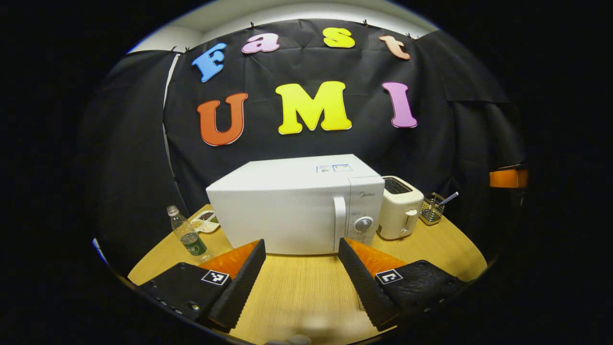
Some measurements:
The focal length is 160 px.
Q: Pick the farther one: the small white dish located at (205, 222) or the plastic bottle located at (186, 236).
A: The small white dish
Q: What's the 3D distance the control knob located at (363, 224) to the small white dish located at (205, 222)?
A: 57.6 centimetres
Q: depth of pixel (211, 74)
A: 54.3 centimetres
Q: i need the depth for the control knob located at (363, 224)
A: 29.8 centimetres
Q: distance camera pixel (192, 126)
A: 60.8 centimetres
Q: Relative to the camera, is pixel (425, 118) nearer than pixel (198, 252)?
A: Nope
